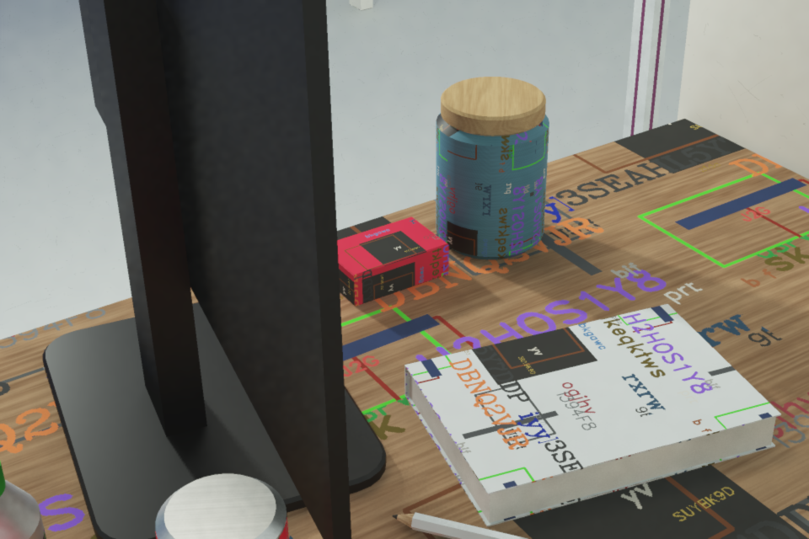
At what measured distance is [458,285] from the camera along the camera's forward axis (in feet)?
2.949

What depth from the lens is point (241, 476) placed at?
52.3 centimetres

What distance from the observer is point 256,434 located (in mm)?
742

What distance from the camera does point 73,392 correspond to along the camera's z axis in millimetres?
780

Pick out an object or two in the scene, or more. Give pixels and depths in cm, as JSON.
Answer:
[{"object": "jar", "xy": [491, 167], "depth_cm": 88.2}, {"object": "book", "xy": [585, 412], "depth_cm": 73.3}]

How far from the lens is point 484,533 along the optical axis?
67.0cm

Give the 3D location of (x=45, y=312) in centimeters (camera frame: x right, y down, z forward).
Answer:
(-69.3, 8.4, 241.4)

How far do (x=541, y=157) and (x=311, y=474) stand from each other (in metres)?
0.430

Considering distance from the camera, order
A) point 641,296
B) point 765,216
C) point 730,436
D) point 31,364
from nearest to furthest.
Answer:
point 730,436 → point 31,364 → point 641,296 → point 765,216

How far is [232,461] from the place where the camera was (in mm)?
722

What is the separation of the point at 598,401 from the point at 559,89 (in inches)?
103.59

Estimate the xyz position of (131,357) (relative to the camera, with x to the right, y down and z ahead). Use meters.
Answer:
(-0.177, 0.057, 0.811)

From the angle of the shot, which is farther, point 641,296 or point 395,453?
point 641,296

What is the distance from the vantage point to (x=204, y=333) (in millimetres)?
834

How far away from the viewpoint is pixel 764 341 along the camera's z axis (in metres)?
0.835

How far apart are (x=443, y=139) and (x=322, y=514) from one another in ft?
1.389

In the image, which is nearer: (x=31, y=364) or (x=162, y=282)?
(x=162, y=282)

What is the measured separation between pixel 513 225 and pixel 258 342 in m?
0.377
